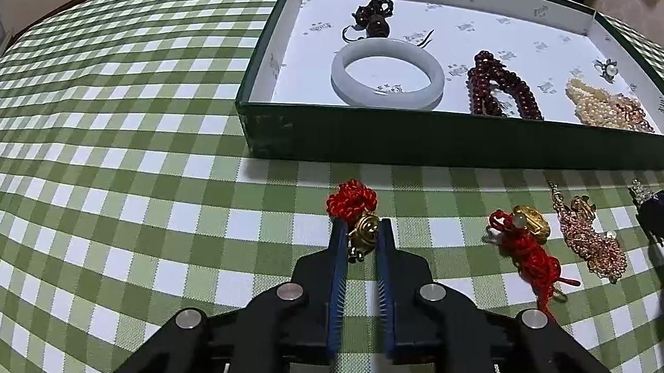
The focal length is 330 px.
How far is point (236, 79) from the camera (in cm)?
19.1
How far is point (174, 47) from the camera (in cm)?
21.4
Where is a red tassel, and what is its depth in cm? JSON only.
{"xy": [538, 266], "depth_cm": 11.6}
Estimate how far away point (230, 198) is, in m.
0.14
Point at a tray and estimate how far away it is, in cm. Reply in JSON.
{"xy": [549, 39], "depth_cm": 27.7}
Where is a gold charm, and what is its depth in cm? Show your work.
Position in the image: (363, 236)
Opposite edges: (360, 261), (365, 210)
Size in pixels = sqrt((365 - 360)^2 + (261 - 210)^2) = 51 px
Real size: about 2.0 cm
Distance from the camera = focal length * real size / size in pixels = 330 * 2.0 / 51 = 12.9 cm
